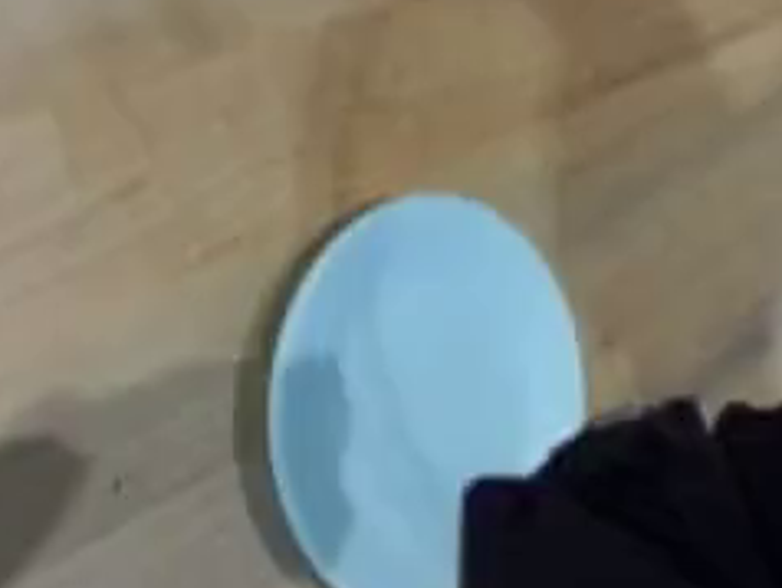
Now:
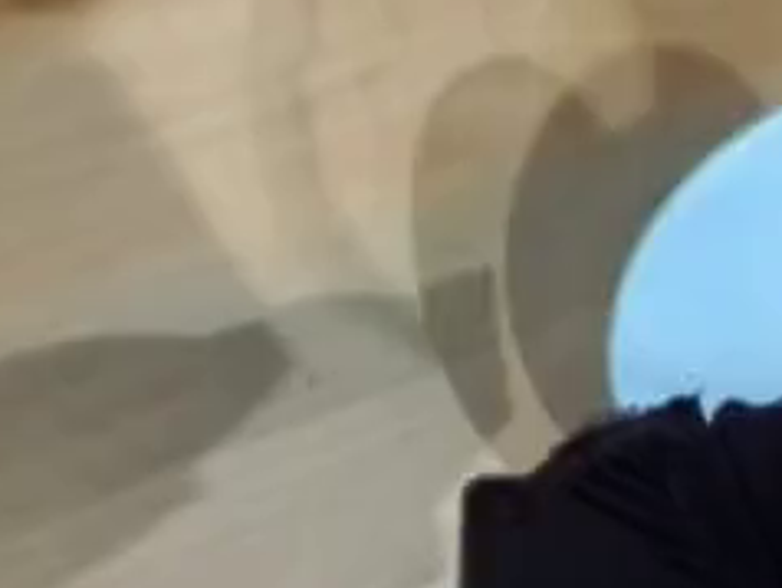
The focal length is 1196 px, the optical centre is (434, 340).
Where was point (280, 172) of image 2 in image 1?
[52, 293]
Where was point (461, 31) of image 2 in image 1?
[207, 143]
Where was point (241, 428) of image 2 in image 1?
[47, 549]
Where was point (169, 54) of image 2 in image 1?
out of view
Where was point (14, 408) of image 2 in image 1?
out of view
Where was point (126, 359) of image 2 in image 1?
out of view
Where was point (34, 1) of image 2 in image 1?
out of view
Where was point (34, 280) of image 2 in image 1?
out of view
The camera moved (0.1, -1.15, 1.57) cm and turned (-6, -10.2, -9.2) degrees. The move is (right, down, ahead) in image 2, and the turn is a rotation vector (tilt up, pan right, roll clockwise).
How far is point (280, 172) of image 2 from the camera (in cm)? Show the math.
Same point in image 1: (52, 293)
Lens distortion: small
Corrected for the turn = (52, 293) rotated by (6, 10.2, 9.2) degrees = (294, 129)
Shift in y = 129 - 172 = -43 px
Pixels from centre = 129 - 340 = -211 px
Depth = (focal length * move down - pixels from centre * move ahead) / shift = (1196 * (-1.15) - (-211) * 1.57) / (-43) = (-1375.4 - (-331.27)) / (-43) = -1044.13 / (-43) = 24.3 cm
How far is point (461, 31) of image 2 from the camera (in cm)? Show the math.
Same point in image 1: (207, 143)
Lens distortion: small
Corrected for the turn = (207, 143) rotated by (6, 10.2, 9.2) degrees = (464, -1)
Shift in y = -1 - 31 = -32 px
Pixels from centre = -1 - 340 = -341 px
Depth = (focal length * move down - pixels from centre * move ahead) / shift = (1196 * (-1.15) - (-341) * 1.57) / (-32) = (-1375.4 - (-535.37)) / (-32) = -840.03 / (-32) = 26.3 cm
